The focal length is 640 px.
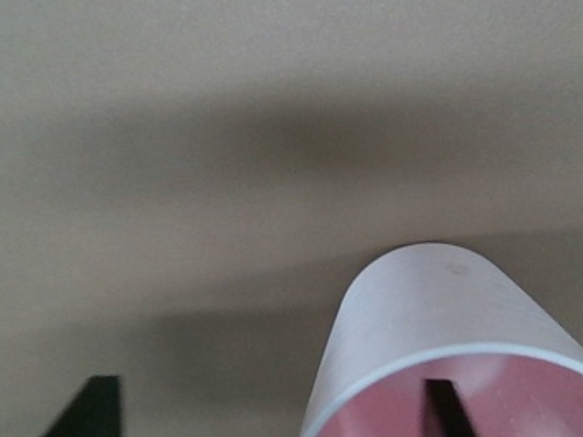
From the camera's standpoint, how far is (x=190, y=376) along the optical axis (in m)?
0.22

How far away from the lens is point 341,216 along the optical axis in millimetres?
195

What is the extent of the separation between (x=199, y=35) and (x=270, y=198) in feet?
0.17

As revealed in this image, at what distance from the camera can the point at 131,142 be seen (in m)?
0.19

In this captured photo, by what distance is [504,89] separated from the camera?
0.591ft

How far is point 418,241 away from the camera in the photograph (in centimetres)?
19.6

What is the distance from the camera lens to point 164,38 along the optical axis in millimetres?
182

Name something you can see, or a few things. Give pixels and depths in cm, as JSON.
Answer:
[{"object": "cup", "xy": [431, 314], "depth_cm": 13.6}]

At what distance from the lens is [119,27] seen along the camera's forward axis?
7.17 inches

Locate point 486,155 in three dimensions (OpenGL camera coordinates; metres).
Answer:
(0.058, 0.019, -0.186)

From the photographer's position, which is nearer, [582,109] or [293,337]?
[582,109]

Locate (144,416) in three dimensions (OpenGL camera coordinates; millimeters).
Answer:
(-49, -66, -221)

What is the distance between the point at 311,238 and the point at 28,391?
0.11 m

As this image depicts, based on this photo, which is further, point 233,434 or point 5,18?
point 233,434

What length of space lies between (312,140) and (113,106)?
60 millimetres

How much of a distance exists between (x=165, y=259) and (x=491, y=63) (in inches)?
4.51

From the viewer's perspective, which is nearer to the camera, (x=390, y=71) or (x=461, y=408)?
(x=461, y=408)

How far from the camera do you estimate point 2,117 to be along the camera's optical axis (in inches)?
7.59
